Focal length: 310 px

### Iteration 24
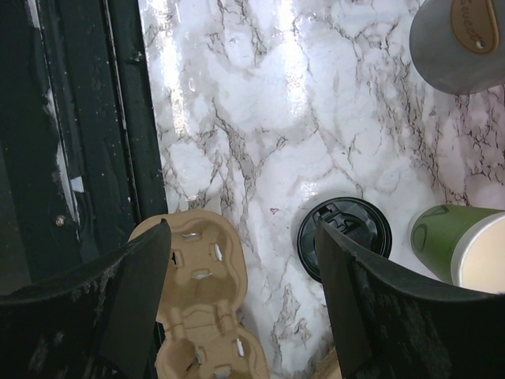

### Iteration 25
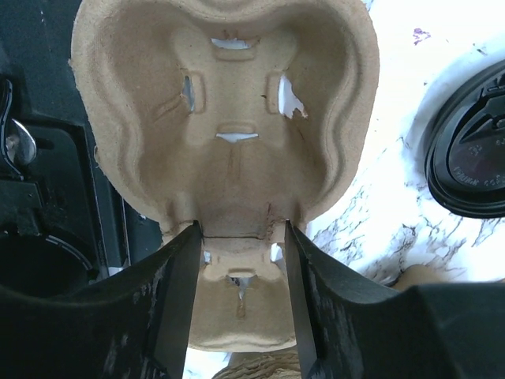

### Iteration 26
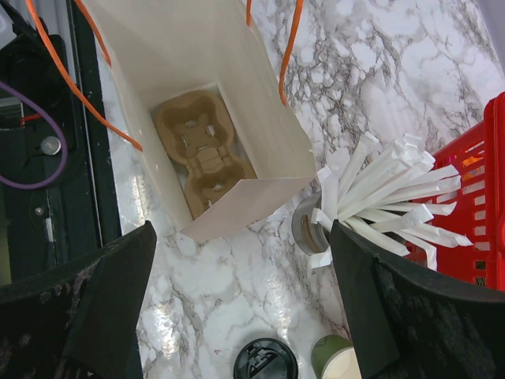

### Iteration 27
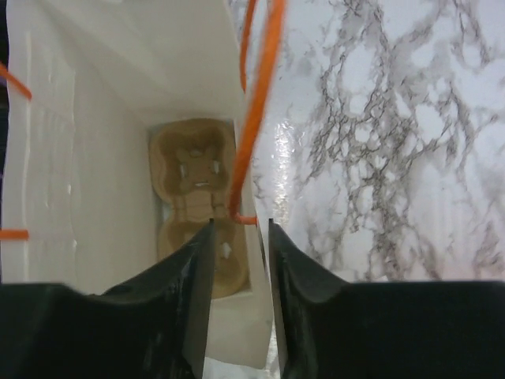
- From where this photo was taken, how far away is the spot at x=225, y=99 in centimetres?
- 33.2 cm
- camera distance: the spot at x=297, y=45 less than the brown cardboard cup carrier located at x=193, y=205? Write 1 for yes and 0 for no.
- 0
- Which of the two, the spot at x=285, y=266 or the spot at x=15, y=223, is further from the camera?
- the spot at x=15, y=223
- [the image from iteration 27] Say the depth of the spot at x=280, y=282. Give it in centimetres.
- 8.0 cm
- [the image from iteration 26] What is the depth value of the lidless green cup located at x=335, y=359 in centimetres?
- 35.9 cm
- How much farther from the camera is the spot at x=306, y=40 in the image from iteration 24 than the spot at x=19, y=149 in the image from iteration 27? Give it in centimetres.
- 14.2 cm
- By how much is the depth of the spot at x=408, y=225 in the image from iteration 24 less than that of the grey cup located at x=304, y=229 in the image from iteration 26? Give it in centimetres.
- 8.9 cm
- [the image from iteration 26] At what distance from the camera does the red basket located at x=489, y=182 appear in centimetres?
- 28.4 cm
